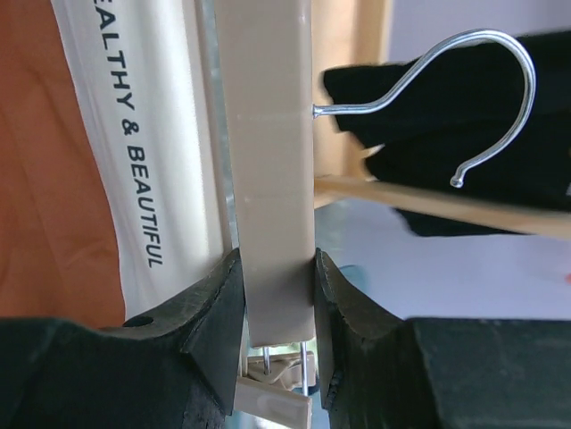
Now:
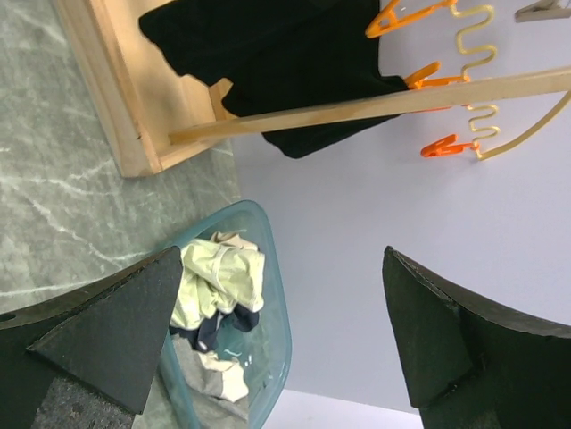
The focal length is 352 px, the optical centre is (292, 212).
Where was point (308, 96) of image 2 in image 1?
[463, 187]
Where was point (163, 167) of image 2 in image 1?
hidden
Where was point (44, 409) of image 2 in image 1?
on the gripper
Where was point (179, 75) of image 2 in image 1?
[339, 130]
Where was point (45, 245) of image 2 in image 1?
hidden
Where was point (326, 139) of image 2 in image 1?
[461, 231]
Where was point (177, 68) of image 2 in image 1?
[343, 125]
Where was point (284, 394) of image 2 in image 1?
out of view
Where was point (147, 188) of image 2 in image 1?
hidden
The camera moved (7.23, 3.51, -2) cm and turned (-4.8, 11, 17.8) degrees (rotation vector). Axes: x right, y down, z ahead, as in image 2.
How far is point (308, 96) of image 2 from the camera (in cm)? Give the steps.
In image 1: (463, 187)
Lens distortion: small
Without the rotation = (463, 187) rotated by (4.8, -11, -17.8) degrees = (370, 122)
Disparity in x = 370 - 308 = 62 px
Pixels from centre = 370 - 292 = 78 px
Depth = (focal length × move right - pixels from centre × move ahead) / disparity = (352 × 7.23 - 78 × (-2)) / 62 = (2544.96 - (-156)) / 62 = 2700.96 / 62 = 43.6 cm
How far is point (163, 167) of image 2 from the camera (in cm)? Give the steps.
In image 1: hidden, so can't triangulate
Depth by eye ≈ 42.1 cm
